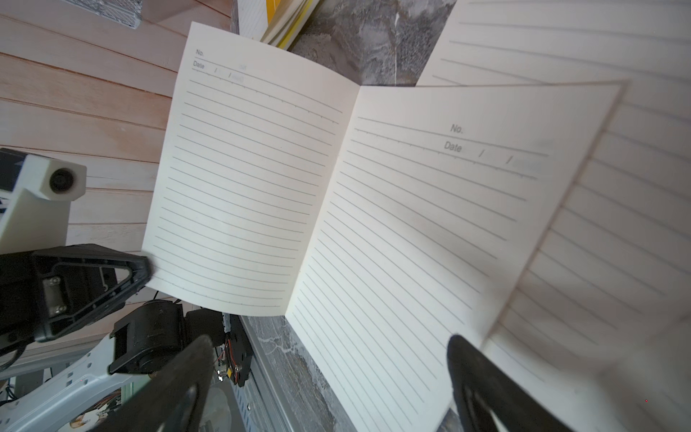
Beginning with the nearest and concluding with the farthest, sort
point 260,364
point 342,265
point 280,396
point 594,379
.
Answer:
point 594,379 < point 342,265 < point 280,396 < point 260,364

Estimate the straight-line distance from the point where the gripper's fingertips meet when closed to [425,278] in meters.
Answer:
0.075

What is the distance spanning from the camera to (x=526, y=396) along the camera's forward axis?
0.211 ft

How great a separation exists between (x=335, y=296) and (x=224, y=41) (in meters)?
0.201

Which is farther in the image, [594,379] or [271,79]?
[271,79]

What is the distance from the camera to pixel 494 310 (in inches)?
4.57

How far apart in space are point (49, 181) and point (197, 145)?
118 mm

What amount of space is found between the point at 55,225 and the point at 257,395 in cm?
29.7

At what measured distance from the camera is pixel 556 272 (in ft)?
0.325

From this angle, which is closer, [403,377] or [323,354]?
[403,377]

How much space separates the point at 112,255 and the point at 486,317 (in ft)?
0.829

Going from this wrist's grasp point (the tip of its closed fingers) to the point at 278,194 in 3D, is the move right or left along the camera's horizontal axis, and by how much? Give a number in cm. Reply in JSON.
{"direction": "left", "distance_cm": 4.6}

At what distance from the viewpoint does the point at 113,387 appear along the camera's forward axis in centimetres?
32.2

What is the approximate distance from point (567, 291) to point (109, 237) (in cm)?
74.0

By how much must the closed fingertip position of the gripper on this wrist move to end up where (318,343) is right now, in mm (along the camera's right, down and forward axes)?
(-13, 64, 133)

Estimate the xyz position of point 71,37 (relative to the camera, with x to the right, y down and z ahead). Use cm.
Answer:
(-44.5, -27.9, 41.1)

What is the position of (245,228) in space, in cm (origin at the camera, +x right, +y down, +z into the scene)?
(-7.2, 1.2, 20.1)

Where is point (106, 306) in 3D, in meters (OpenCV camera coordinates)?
(-0.173, 0.067, 0.185)

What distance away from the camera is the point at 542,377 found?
10.2 cm

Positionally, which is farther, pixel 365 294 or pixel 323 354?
pixel 323 354

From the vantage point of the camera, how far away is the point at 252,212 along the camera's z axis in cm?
20.0

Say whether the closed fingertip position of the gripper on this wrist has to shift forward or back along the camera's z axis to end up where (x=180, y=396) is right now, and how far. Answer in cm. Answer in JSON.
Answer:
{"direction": "back", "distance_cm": 2.1}

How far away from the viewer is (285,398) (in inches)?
10.83

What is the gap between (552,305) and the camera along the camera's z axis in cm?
10.0

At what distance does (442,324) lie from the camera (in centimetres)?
13.5

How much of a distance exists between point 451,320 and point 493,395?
0.064 m

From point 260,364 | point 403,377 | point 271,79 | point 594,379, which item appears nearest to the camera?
point 594,379
